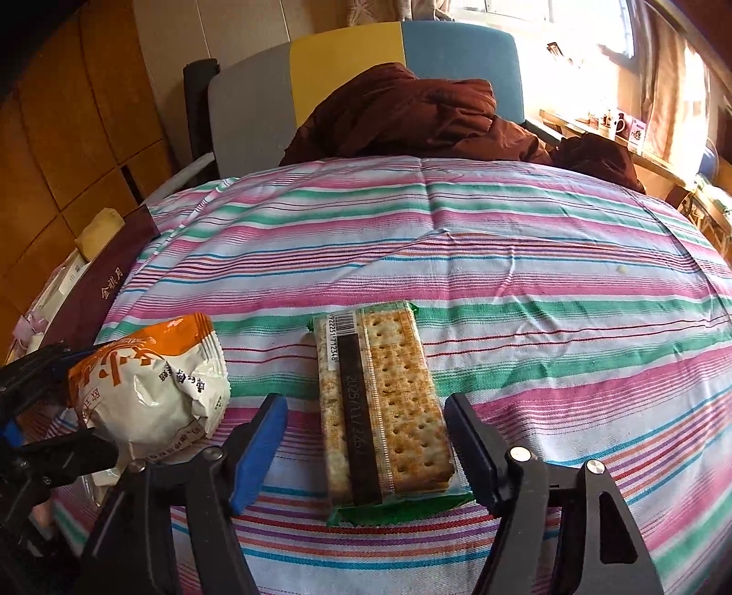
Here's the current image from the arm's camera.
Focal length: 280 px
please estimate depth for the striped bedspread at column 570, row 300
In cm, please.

Approximately 15.2cm.

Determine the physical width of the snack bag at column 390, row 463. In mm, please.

Approximately 47mm.

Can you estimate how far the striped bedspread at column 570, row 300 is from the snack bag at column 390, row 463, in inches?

Approximately 6.2in.

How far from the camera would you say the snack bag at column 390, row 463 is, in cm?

Approximately 9.2cm.

